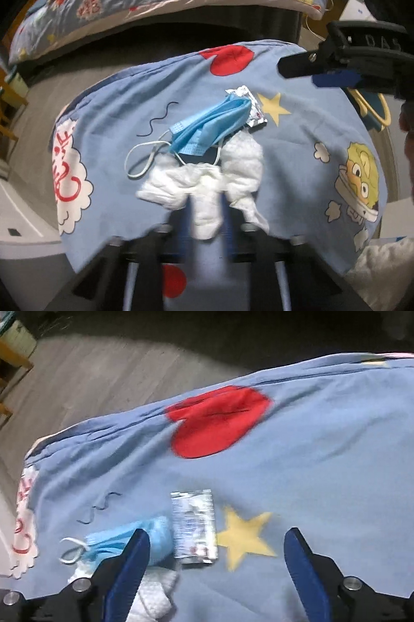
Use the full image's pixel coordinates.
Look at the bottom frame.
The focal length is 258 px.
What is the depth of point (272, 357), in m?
0.517
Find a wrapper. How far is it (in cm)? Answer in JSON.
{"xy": [193, 528], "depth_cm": 19.4}
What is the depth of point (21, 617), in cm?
5.5
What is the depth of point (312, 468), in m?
0.186
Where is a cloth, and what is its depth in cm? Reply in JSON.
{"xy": [346, 457], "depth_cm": 17.9}
